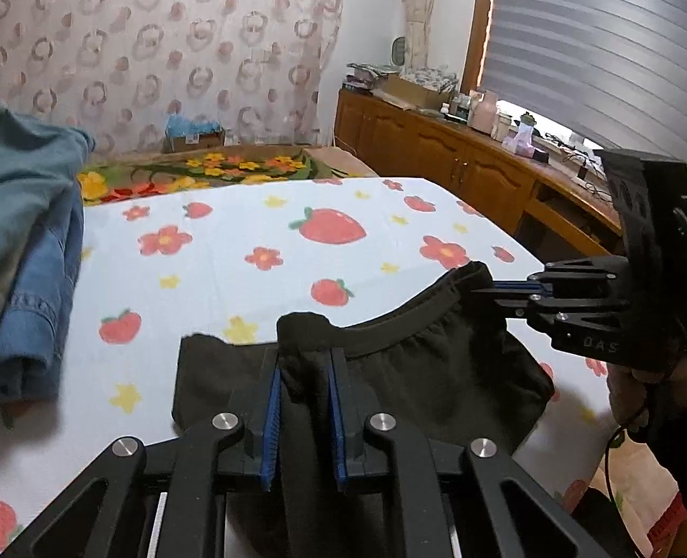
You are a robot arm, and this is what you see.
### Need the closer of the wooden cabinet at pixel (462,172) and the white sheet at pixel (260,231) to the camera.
The white sheet.

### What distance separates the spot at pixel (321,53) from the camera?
64.9 inches.

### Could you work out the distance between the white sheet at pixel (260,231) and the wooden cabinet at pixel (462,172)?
51.2 inches.

